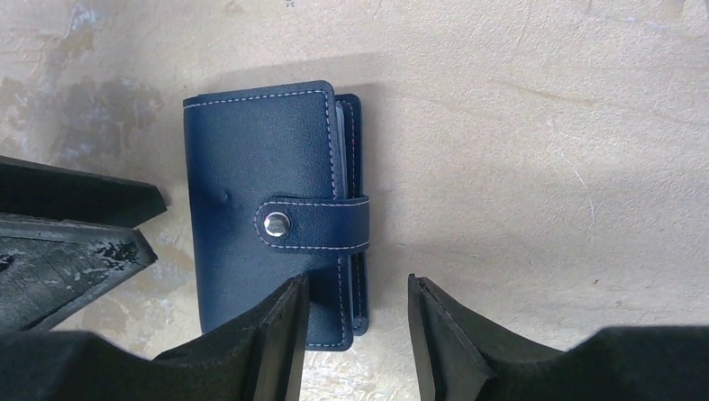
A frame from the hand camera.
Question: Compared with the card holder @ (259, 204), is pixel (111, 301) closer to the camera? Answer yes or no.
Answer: no

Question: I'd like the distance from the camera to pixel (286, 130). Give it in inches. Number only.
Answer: 5.8

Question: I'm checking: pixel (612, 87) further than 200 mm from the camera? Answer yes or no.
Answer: no

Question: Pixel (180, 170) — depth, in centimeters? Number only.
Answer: 19.3

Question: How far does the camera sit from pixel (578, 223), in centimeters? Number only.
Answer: 14.8

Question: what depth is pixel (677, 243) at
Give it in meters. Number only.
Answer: 0.140

